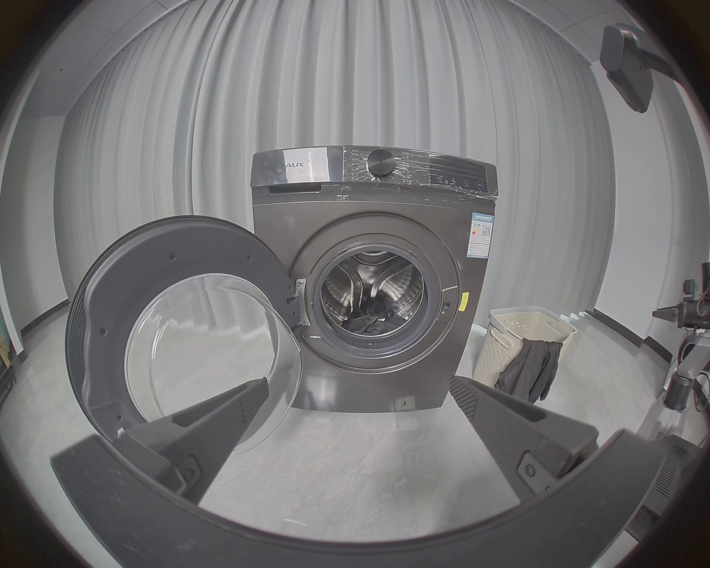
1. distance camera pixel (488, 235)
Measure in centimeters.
41.9
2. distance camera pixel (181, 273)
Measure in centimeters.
20.6
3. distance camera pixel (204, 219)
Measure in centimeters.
23.2
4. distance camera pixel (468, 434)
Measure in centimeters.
52.2
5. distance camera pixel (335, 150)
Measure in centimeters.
36.5
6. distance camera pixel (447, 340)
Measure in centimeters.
52.0
